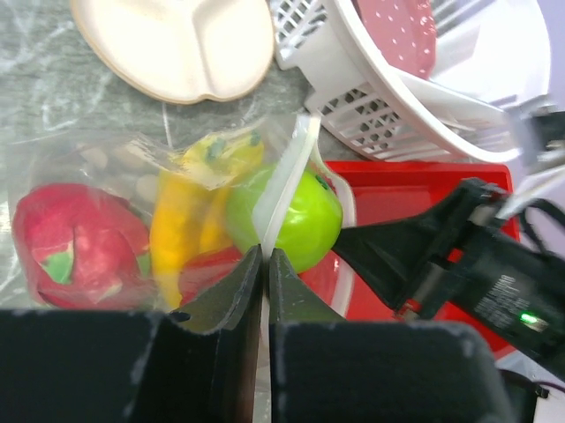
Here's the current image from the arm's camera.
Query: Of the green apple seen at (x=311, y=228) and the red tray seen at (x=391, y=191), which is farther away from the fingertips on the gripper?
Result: The red tray
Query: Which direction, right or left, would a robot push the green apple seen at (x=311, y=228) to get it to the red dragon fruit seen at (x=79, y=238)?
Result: Left
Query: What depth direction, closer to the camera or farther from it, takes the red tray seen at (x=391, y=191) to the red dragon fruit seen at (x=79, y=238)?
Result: Closer
